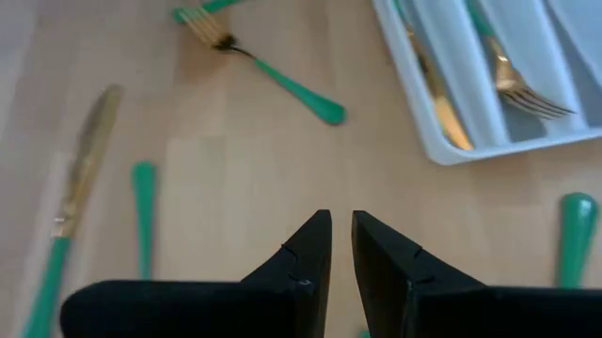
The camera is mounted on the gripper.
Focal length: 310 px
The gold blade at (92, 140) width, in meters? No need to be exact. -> 0.02 meters
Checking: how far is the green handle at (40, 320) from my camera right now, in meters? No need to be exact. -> 0.20 meters
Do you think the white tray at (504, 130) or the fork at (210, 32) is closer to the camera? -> the white tray
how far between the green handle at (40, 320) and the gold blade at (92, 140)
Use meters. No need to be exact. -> 0.13 meters
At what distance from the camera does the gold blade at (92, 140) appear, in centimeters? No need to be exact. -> 24 centimeters
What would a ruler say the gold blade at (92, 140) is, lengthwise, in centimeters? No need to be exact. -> 13 centimeters
